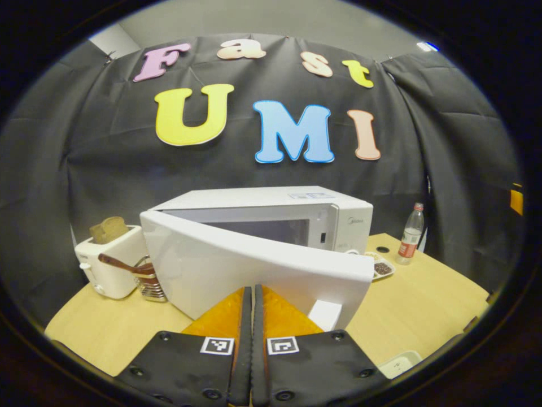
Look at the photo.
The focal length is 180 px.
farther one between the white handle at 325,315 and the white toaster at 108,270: the white toaster
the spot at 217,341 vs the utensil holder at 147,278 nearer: the spot at 217,341
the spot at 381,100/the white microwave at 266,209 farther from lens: the spot at 381,100
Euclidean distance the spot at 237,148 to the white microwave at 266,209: 48.9 cm
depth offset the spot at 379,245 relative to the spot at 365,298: 29.8 cm
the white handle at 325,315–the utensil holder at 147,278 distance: 43.3 cm
